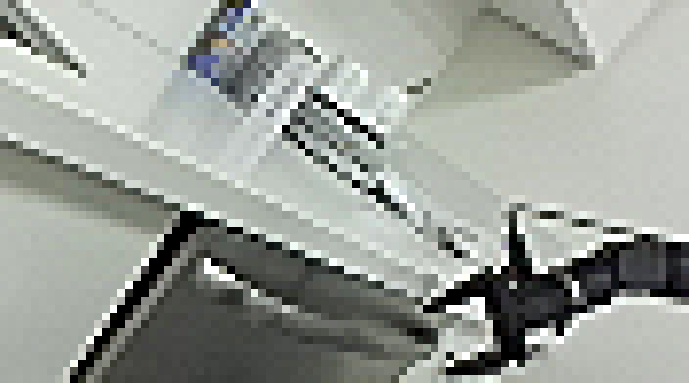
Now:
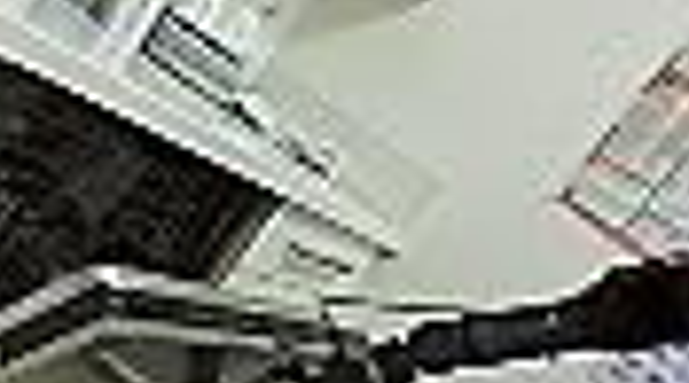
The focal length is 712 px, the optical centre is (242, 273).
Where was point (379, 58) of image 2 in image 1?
[528, 130]
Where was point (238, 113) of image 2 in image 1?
[382, 199]
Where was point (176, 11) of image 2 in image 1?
[318, 89]
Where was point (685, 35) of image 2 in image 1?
out of view
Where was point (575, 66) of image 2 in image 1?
out of view
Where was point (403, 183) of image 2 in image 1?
hidden
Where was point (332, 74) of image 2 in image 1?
[471, 144]
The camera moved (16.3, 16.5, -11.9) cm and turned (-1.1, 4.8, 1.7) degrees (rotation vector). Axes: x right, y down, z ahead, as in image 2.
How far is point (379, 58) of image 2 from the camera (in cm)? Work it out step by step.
Same point in image 1: (528, 130)
Lens distortion: small
Without the rotation = (528, 130) rotated by (1.1, -4.8, -1.7) degrees = (457, 113)
Disparity in x = 457 − 379 = 78 px
Pixels from centre = 457 − 242 = 215 px
Depth = (focal length × move right − pixels from centre × move ahead) / disparity = (712 × 16.3 − 215 × (-11.9)) / 78 = (11605.6 − (-2558.5)) / 78 = 14164.1 / 78 = 181.6 cm
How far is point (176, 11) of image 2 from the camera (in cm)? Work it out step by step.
Same point in image 1: (318, 89)
Lens distortion: small
Without the rotation = (318, 89) rotated by (1.1, -4.8, -1.7) degrees = (253, 74)
Disparity in x = 253 − 176 = 77 px
Pixels from centre = 253 − 242 = 11 px
Depth = (focal length × move right − pixels from centre × move ahead) / disparity = (712 × 16.3 − 11 × (-11.9)) / 77 = (11605.6 − (-130.9)) / 77 = 11736.5 / 77 = 152.4 cm
